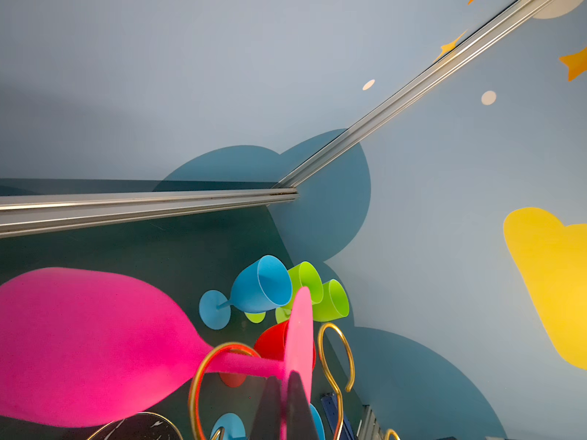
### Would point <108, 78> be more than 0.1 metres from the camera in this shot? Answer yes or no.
Yes.

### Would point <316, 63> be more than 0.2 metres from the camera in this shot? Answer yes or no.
Yes.

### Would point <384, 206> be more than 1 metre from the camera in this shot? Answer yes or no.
No.

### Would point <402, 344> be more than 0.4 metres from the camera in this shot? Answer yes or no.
Yes.

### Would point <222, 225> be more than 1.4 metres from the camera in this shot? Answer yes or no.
No.

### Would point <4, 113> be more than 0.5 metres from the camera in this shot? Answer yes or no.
No.

